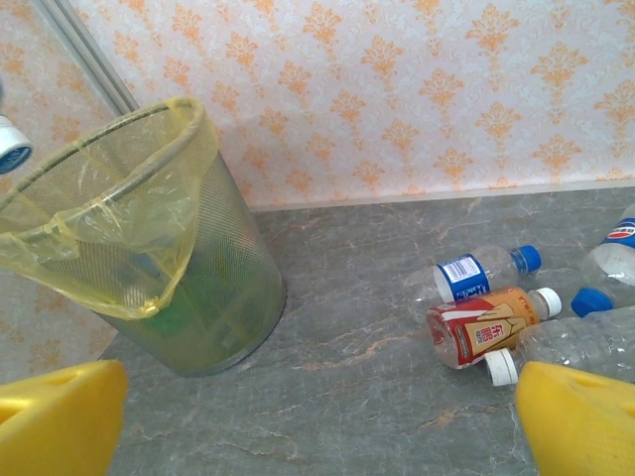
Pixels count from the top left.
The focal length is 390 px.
> the white cap at [501, 367] how wide
A: 0.022 meters
B: 0.090 meters
C: 0.045 meters
D: 0.182 meters
A
> Looking at this photo, what's the depth of the blue label at [618, 235]?
A: 0.390 meters
B: 0.748 meters
C: 0.203 meters
A
> How much distance separates the camera from the white cap at [501, 367]?
A: 0.343 meters
B: 0.510 meters
C: 0.758 meters
D: 1.126 meters
A
